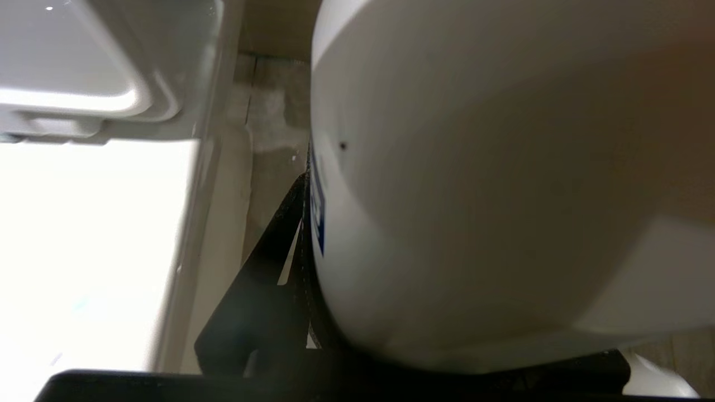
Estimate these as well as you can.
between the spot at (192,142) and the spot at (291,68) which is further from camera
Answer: spot at (291,68)
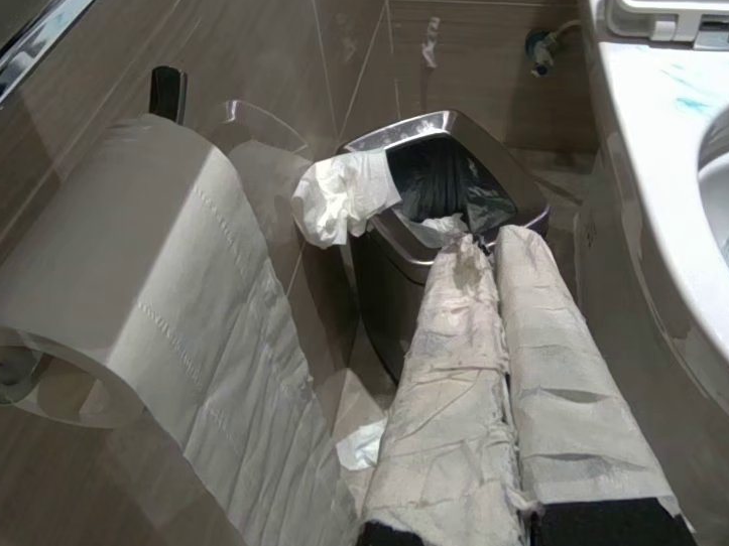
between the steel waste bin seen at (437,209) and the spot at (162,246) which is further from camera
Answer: steel waste bin seen at (437,209)
